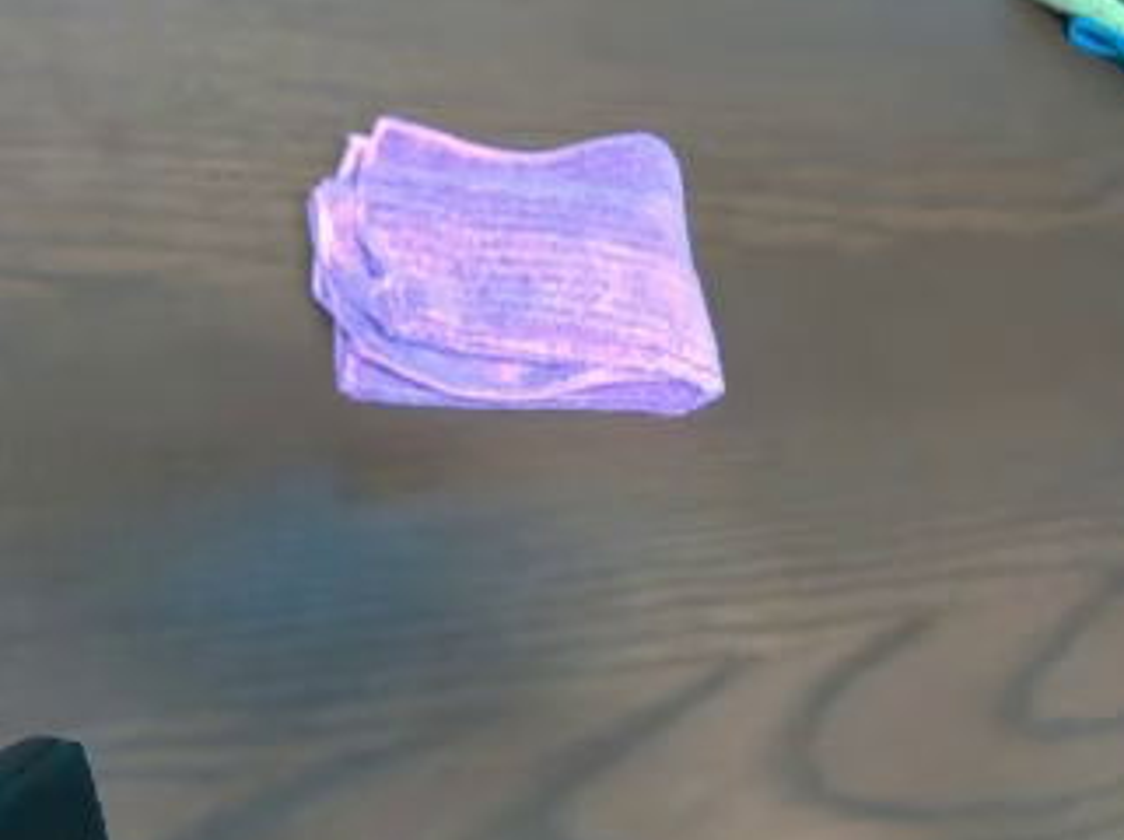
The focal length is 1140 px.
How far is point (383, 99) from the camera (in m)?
0.496
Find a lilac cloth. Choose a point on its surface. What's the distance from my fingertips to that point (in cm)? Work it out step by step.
Where the fingertips would meet: at (610, 800), depth ≈ 9.5 cm
Lilac cloth: at (498, 278), depth ≈ 40.8 cm
Forward = object depth - fingertip depth = 40.8 - 9.5 = 31.3 cm
Right of the fingertips ≈ -4.3 cm
Down from the fingertips ≈ -7.7 cm
Straight-line distance = sqrt(forward^2 + right^2 + down^2) = sqrt(31.3^2 + (-4.3)^2 + (-7.7)^2) = 32.5 cm
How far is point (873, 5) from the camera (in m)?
0.657
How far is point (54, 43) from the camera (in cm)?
45.8
